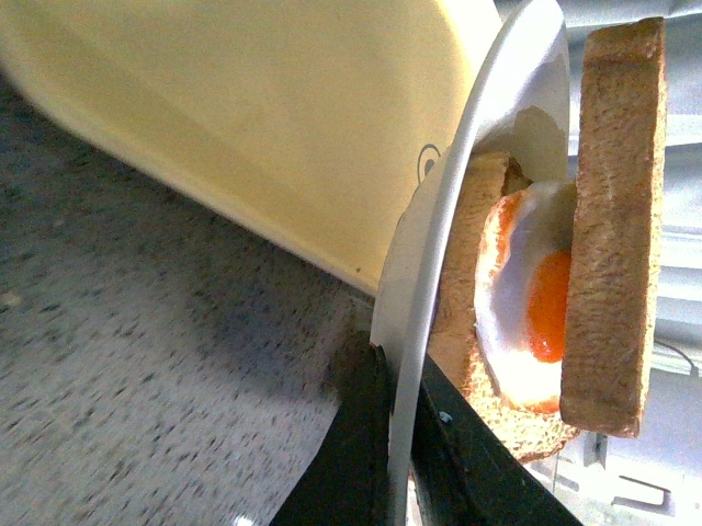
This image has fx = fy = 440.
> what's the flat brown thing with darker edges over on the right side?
it looks like a slice of bread or toast, maybe a toy one.
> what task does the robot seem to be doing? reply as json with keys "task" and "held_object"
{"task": "moving a plate with food on it", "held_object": "plate"}
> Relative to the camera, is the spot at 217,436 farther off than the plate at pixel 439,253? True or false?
true
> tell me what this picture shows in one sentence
a close, tilted view of a black gripper at the edge of a whitish plate carrying bread and what looks like a fried egg, with a pale yellow tray-like thing on a dark speckled surface beside it.
